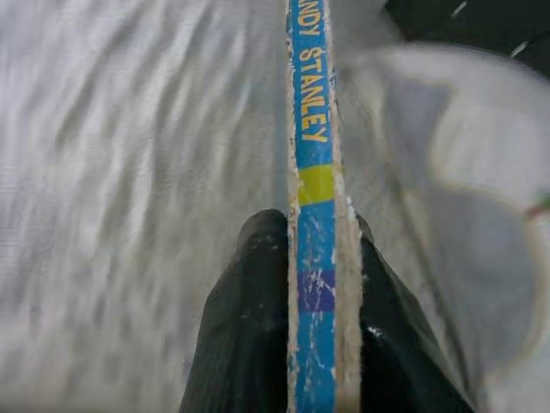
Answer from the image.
what's the real distance the spot at pixel (467,165) to the spot at pixel (487,89)
Report lengths in centimeters. Answer in JSON.

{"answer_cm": 11.4}

what's the real distance the spot at pixel (495,323) to the spot at pixel (305,257)
Report lengths in centimeters. Answer in JSON.

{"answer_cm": 28.2}

what's the real distance the spot at pixel (530,273) to the spot at pixel (326,47)
Report lengths in centimeters. Answer in JSON.

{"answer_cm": 27.4}

Which object lies further away from the lens, the spot at pixel (305,257) or the spot at pixel (530,273)? Answer in JSON.

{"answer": "spot at pixel (530,273)"}

